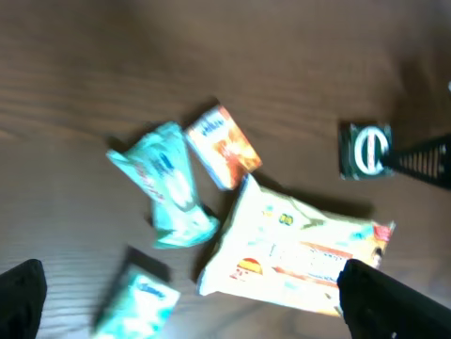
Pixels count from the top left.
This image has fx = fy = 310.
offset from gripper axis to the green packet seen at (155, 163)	0.032 metres left, then 0.048 metres down
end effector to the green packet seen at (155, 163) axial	0.189 metres
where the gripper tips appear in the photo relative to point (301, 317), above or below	above
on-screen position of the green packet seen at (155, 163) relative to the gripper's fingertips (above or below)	above
